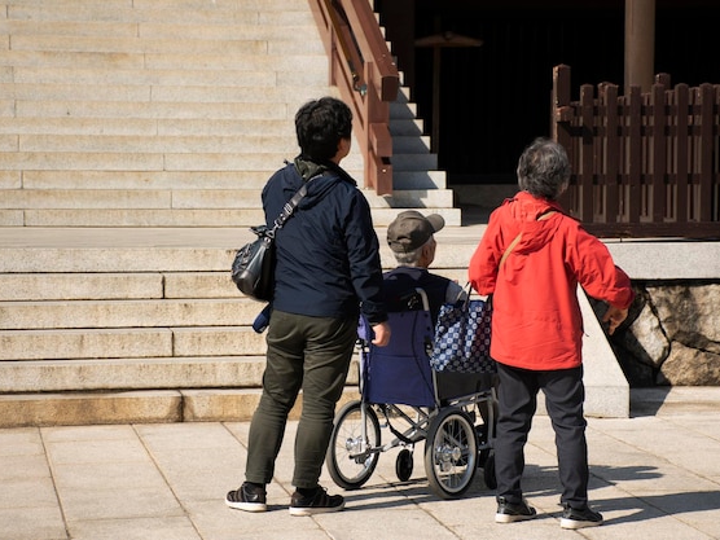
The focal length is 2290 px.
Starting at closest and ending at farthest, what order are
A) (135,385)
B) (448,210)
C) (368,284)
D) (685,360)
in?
1. (368,284)
2. (135,385)
3. (685,360)
4. (448,210)

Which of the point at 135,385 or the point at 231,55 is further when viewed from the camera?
the point at 231,55

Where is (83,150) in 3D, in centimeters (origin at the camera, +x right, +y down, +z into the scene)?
(-239, -103, 1978)

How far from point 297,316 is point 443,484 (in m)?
1.17

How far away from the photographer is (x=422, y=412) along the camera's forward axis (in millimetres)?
10166

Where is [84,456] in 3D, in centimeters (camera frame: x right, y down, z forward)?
(-133, 90, 1107)

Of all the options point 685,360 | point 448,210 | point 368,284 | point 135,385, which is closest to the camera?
point 368,284

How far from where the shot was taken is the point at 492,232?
9.11m

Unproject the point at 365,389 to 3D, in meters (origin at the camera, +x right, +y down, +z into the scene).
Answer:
(0.03, 0.51, 9.84)

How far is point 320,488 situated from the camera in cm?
931

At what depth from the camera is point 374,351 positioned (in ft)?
32.1

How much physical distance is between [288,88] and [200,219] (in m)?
3.16

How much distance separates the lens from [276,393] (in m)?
9.26

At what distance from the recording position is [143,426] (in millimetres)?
12369

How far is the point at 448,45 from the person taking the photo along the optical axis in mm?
25182

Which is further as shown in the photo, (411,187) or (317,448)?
(411,187)

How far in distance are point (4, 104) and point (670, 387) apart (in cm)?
774

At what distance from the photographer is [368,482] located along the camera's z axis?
1036 cm

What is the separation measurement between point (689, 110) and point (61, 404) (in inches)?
203

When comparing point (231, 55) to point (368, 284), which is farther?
point (231, 55)

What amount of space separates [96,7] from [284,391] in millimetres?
14127

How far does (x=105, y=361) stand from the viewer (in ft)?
42.6

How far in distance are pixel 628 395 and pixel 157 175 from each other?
7.35 metres
